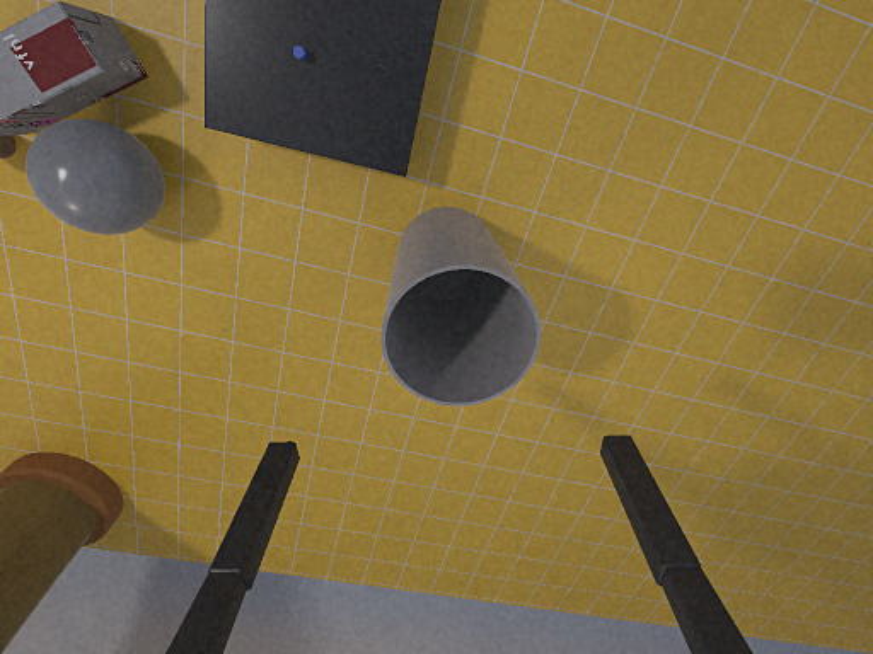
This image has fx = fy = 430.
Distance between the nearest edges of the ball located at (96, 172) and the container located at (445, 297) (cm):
12.9
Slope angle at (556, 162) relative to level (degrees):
0
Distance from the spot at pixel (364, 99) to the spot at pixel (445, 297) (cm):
12.7
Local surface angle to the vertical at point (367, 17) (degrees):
90
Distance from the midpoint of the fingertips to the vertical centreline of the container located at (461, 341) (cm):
1.3
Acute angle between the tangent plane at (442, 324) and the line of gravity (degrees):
1
